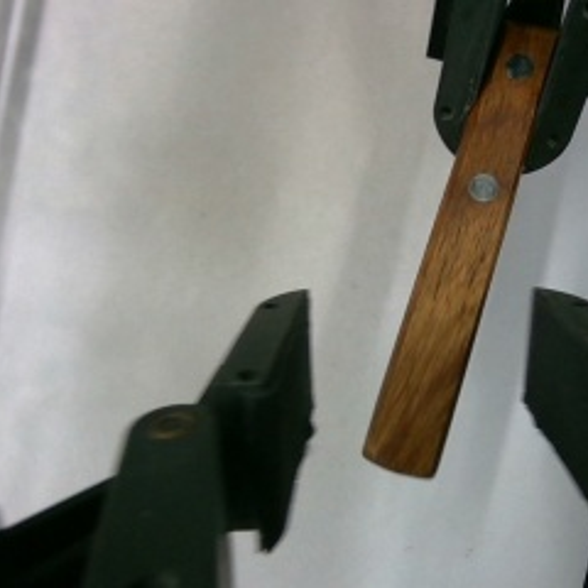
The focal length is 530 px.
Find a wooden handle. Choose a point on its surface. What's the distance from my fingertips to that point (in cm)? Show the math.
Where the fingertips would meet: at (422, 329), depth: about 11.4 cm
Wooden handle: at (454, 275), depth: about 10.7 cm
Ahead = object depth - fingertip depth = 10.7 - 11.4 = -0.7 cm
Right of the fingertips: about 0.6 cm
Down from the fingertips: about -1.1 cm
Straight-line distance = sqrt(ahead^2 + right^2 + down^2) = sqrt((-0.7)^2 + 0.6^2 + (-1.1)^2) = 1.4 cm
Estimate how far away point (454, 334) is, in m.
0.106
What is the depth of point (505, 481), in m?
0.162
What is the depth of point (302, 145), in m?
0.173
